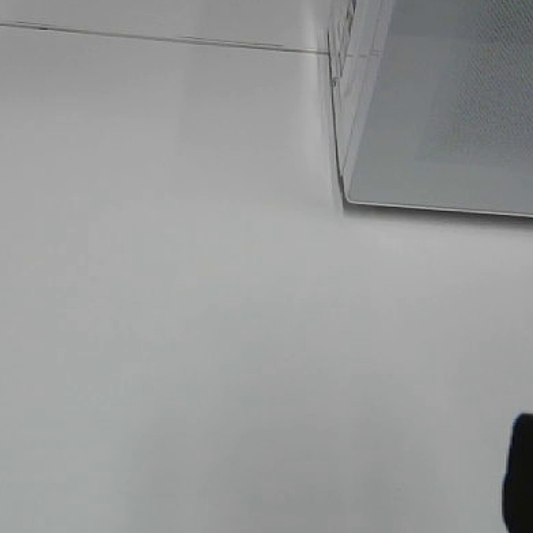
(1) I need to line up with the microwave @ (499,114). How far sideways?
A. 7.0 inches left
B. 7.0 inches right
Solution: B.
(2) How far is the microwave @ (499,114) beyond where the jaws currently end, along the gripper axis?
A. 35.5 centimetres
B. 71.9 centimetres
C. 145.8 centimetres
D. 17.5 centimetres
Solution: A.
